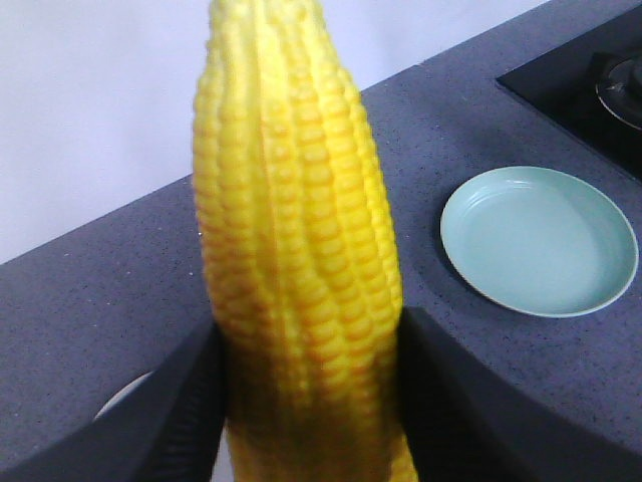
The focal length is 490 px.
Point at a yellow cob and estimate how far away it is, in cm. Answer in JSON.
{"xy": [299, 250], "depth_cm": 9.4}
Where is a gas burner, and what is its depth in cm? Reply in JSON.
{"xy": [618, 87], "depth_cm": 66.5}
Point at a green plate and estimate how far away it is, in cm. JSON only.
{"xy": [534, 236], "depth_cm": 55.1}
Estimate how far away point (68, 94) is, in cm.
52.9
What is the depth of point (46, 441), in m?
0.474
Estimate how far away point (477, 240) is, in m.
0.555
